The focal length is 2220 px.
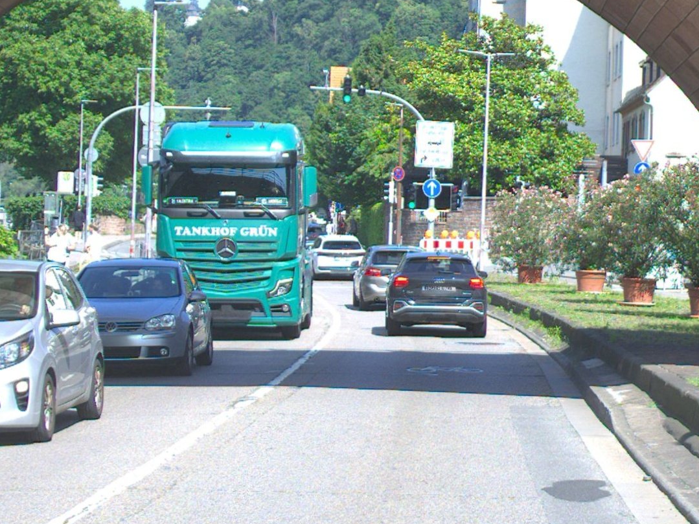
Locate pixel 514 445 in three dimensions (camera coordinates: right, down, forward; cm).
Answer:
(133, 148, 1797)

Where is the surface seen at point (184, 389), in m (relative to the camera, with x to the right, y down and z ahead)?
(-1.82, 1.40, 24.62)

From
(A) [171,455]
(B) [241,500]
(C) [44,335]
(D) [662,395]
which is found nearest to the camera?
(B) [241,500]

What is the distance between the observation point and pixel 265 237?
3742 cm

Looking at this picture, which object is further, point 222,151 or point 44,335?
point 222,151

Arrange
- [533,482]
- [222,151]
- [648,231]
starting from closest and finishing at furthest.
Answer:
1. [533,482]
2. [222,151]
3. [648,231]

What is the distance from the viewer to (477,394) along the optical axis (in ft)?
79.8

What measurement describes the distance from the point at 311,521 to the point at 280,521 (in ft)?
0.59

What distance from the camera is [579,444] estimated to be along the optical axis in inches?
721

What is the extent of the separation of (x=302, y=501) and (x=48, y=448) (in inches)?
159

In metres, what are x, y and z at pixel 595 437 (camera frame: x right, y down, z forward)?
(2.11, 1.49, 18.94)

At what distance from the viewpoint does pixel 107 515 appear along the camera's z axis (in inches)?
509

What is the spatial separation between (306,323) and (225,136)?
3.44 metres

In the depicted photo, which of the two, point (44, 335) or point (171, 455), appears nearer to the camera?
point (171, 455)

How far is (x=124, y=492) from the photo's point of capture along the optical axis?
14.1 meters

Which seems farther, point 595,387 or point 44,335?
point 595,387

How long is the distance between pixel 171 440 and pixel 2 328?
1.64m

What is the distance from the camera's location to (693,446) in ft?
57.1

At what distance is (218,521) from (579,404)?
10634 millimetres

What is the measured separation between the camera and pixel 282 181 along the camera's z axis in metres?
39.5

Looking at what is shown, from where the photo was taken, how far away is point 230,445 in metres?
17.5

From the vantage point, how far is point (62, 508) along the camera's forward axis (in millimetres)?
13258

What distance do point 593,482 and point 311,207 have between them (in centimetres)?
2252
